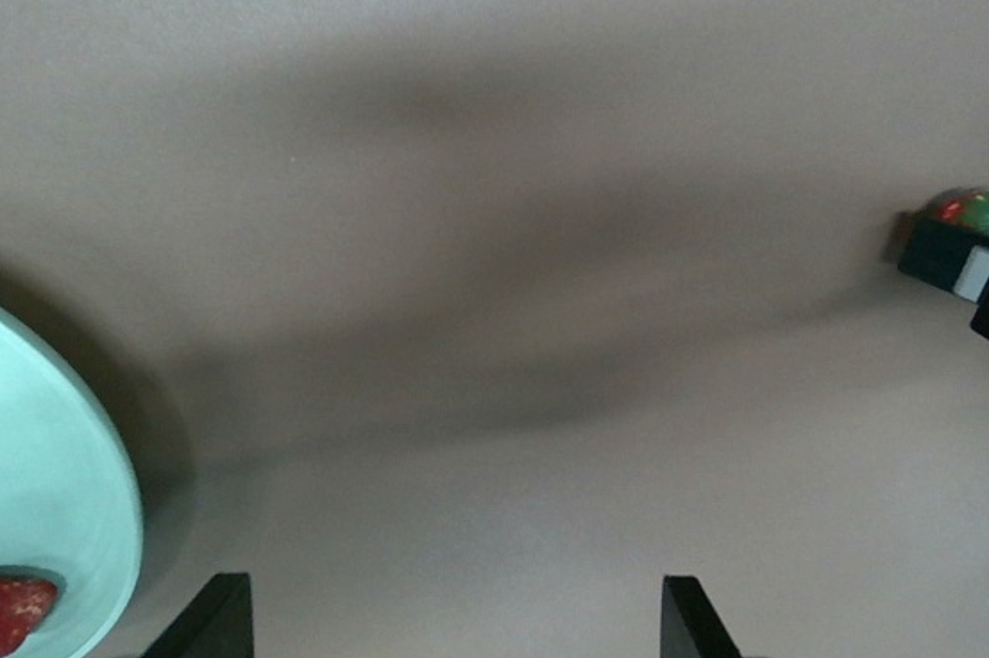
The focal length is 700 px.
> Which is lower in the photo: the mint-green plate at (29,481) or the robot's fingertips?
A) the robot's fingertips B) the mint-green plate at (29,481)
A
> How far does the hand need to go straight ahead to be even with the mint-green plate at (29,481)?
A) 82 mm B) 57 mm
A
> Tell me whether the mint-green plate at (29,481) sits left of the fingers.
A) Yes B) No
A
